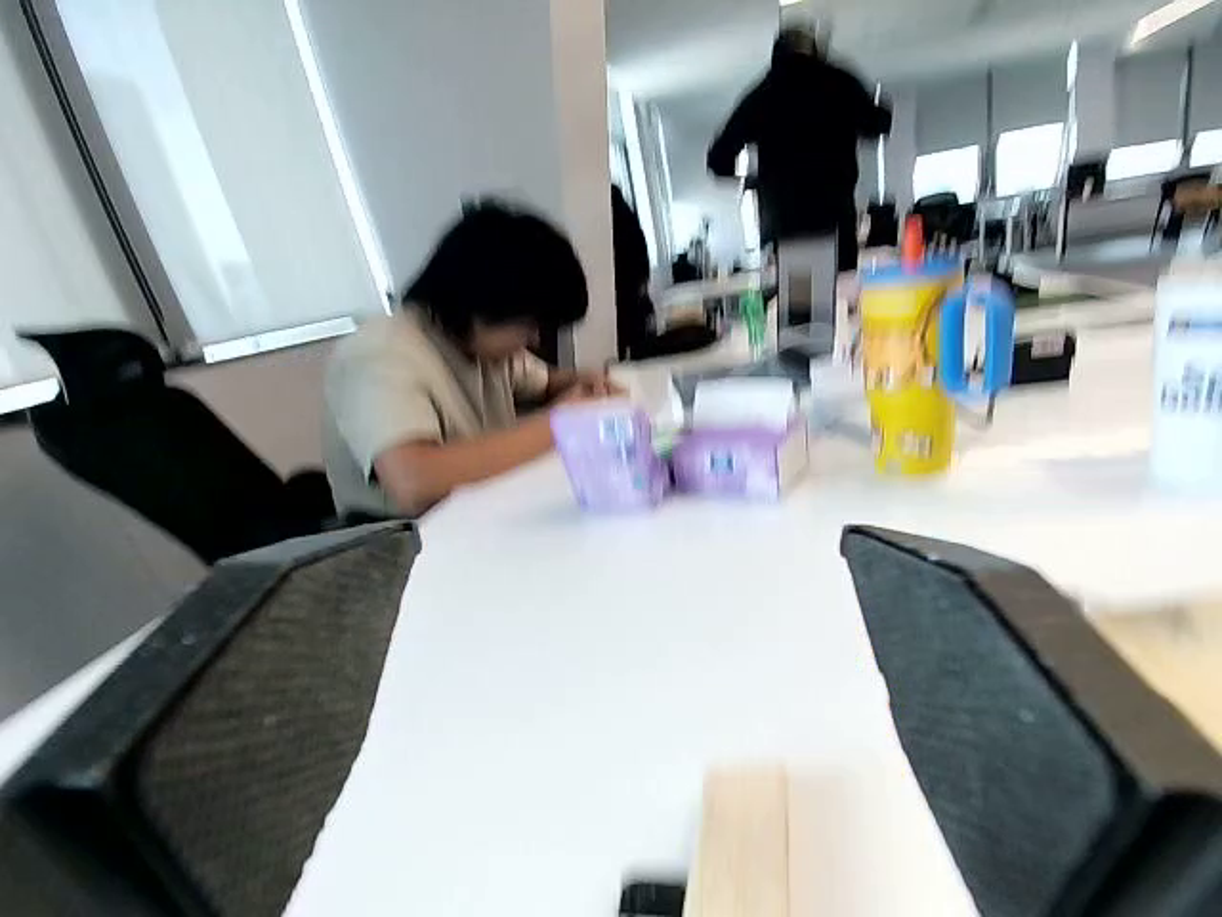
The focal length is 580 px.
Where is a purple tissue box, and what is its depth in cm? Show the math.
Position in the image: (604, 440)
Edge pixels: (593, 406), (630, 508)
Span in pixels = √((630 − 593)² + (508 − 406)²) = 109 px
True span ≈ 11.4 cm
Distance = focal length × true span ÷ span in pixels = 580 × 11.4 ÷ 109 = 60.7 cm
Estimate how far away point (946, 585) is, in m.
0.07
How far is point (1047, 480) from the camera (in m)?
0.50
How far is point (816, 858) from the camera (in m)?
0.24
